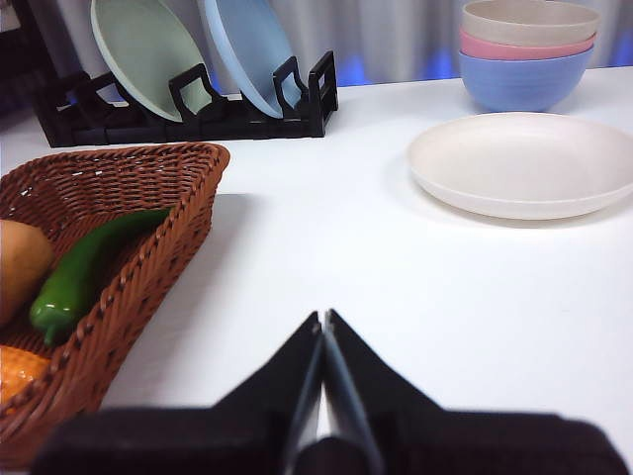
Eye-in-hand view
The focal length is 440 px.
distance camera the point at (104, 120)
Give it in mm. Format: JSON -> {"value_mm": 660}
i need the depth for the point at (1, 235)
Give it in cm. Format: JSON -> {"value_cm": 28.1}
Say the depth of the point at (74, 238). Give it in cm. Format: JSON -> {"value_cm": 39.3}
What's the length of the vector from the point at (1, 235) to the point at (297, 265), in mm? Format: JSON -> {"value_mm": 194}
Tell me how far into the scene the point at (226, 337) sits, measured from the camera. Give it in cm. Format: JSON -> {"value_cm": 28.6}
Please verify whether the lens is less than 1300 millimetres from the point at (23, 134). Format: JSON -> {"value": true}
